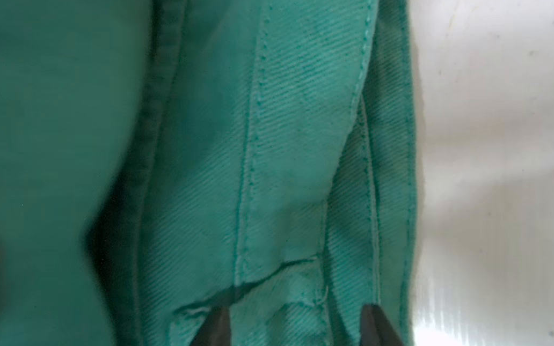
Q1. How far is pixel x=184, y=99 from me, looking through this camera?
A1. About 11.2 cm from the camera.

Q2. How much distance separates the camera from pixel x=551, y=245?
A2. It's roughly 11.1 cm from the lens.

Q3. Distance of pixel x=167, y=326 from the lens?
A3. That's 11.4 cm.

Q4. Let me know the depth of pixel x=399, y=123.
A4. 11.7 cm, roughly.

Q5. depth of pixel x=194, y=262
A5. 11.0 cm or so.

Q6. How far does pixel x=184, y=99 sit from pixel x=167, y=326?
A6. Somewhere around 6.4 cm.

Q7. distance from camera to pixel x=551, y=177?
A7. That's 10.9 cm.

Q8. How far does pixel x=402, y=130 lie from the point of view of this shot?
A8. Estimated at 11.7 cm.

